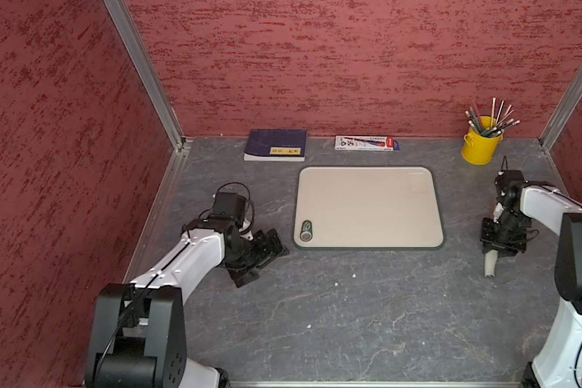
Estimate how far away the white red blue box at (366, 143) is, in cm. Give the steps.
Endpoints: (332, 143), (399, 143)
Physical size ≈ 21.1 cm
Size in pixels = 399 - 332 = 67 px
Focal length ≈ 390 px
Distance = focal length × physical size / size in pixels = 390 × 21.1 / 67 = 122.8 cm
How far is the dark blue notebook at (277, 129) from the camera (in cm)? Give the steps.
Endpoints: (249, 129), (305, 129)
Physical size ≈ 17.9 cm
Size in pixels = 305 - 249 = 56 px
Distance = focal length × physical size / size in pixels = 390 × 17.9 / 56 = 124.7 cm
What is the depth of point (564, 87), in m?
1.117
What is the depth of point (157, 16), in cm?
95.7
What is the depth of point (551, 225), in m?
0.648
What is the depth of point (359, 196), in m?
1.083
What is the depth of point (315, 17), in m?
0.947
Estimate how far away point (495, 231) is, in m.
0.883
